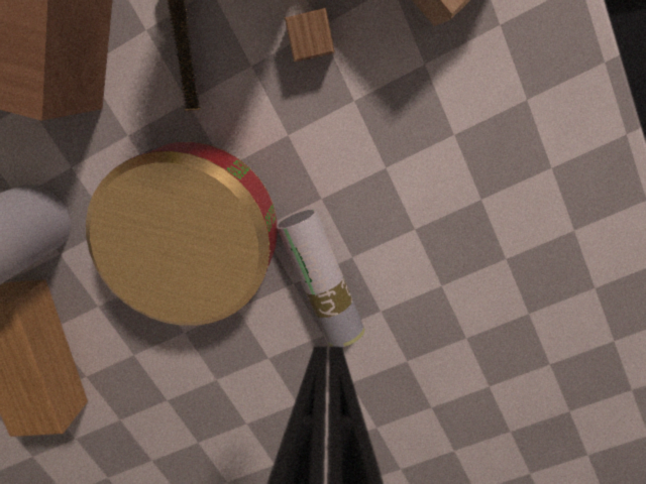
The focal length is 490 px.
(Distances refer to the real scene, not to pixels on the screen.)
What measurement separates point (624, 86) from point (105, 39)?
23.4 cm

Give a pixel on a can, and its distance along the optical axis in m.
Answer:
[182, 233], 0.216 m

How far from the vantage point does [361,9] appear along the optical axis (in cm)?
21.2

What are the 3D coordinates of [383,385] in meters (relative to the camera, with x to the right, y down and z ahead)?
(0.035, 0.083, 0.280)

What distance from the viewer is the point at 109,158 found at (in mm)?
242

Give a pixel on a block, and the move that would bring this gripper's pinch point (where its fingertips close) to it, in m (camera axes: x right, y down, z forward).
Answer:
(310, 34), offset (-0.006, -0.121, 0.073)

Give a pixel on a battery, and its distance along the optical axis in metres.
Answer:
(321,277), 0.236 metres

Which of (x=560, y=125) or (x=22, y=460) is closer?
(x=560, y=125)

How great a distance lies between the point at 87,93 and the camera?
0.22 m

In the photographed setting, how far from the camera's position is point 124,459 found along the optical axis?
12.23 inches

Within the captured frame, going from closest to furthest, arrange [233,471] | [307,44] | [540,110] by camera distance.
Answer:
[307,44], [540,110], [233,471]

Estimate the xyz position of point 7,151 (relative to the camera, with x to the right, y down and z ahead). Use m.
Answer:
(-0.158, -0.045, 0.244)

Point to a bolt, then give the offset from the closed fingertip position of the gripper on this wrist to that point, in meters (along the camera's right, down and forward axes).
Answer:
(184, 52), offset (-0.062, -0.117, 0.084)

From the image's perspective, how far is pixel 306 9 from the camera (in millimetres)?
214

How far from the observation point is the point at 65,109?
20.2 centimetres

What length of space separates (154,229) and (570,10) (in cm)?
20.4

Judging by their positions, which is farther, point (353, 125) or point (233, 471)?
point (233, 471)

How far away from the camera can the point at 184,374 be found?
0.936ft

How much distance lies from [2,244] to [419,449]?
0.25m

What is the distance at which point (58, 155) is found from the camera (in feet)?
0.80

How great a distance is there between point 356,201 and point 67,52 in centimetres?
14.0
